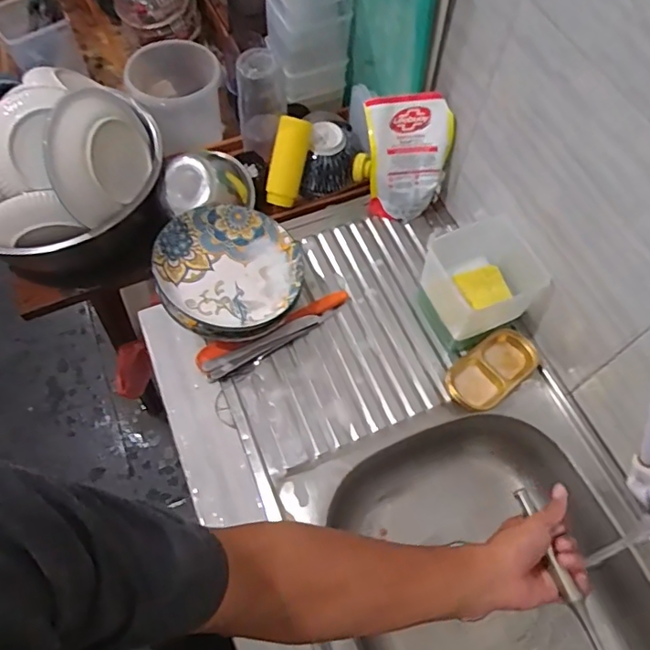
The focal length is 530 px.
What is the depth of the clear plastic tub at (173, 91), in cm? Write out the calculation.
Edges: (173, 39), (173, 155)
Real size: about 23.2 cm
Size in pixels = 155 - 39 = 116 px
Depth = focal length * real size / size in pixels = 530 * 23.2 / 116 = 106.0 cm
